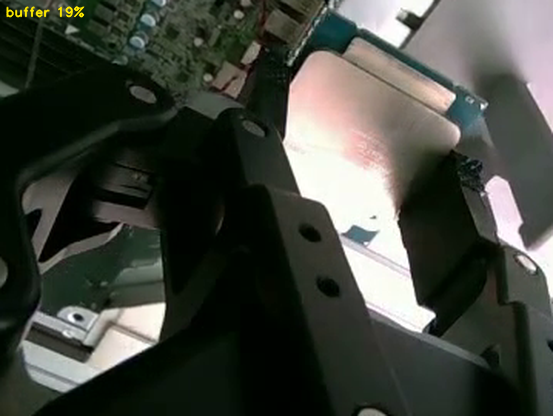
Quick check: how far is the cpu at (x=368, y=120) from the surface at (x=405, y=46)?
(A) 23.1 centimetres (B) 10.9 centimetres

(A) 23.1 centimetres

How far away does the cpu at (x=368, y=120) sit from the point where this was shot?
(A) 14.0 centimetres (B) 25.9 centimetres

(A) 14.0 centimetres

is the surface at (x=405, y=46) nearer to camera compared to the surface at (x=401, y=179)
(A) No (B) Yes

(A) No

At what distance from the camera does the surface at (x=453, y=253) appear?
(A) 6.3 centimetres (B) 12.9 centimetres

(B) 12.9 centimetres

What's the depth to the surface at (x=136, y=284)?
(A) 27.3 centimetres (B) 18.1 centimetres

(A) 27.3 centimetres

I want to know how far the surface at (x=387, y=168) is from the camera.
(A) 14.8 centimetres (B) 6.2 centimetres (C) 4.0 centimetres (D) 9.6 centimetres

(A) 14.8 centimetres

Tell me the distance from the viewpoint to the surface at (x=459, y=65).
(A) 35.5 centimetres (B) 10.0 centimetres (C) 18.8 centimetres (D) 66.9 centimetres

(A) 35.5 centimetres

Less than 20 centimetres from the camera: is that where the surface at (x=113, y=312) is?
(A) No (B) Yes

(A) No

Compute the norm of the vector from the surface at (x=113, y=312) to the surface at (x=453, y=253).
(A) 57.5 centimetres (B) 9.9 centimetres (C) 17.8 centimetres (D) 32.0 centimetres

(C) 17.8 centimetres

